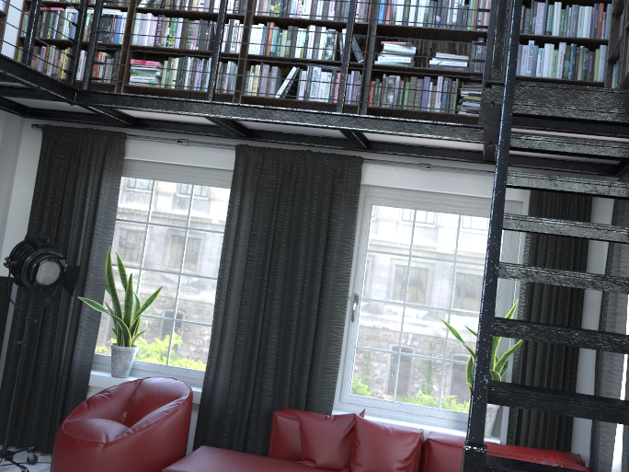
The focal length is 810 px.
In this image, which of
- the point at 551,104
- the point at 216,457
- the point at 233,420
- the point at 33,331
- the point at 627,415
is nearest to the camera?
the point at 627,415

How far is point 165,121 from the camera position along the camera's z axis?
605 centimetres

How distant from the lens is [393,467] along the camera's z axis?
5025 millimetres

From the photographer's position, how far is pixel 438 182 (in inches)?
223

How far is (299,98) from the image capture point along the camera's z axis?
221 inches

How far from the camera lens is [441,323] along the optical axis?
5.76 metres

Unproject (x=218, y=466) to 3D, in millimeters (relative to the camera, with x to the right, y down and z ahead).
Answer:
(-564, 1346, 4953)

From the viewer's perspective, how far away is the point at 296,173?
5.77m

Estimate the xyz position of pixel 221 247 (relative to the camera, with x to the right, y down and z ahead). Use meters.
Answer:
(-0.69, 0.08, 6.12)

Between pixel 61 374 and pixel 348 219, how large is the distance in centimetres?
238

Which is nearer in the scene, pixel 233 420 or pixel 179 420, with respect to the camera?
pixel 179 420

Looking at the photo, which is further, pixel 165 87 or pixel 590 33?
pixel 165 87

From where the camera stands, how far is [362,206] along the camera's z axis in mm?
5896

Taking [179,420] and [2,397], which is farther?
[2,397]

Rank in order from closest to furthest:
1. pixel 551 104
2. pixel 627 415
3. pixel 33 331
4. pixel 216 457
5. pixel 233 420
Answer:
pixel 627 415 < pixel 551 104 < pixel 216 457 < pixel 233 420 < pixel 33 331

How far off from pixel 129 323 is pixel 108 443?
3.79 feet

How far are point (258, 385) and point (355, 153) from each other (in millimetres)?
1756

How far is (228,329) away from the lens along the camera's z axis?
5.80m

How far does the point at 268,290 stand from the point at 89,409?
141cm

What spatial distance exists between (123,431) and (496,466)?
361cm

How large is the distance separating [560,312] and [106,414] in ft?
10.1

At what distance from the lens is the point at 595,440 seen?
502 centimetres

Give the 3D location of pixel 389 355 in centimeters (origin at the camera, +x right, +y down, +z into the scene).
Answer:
(53, 84, 582)
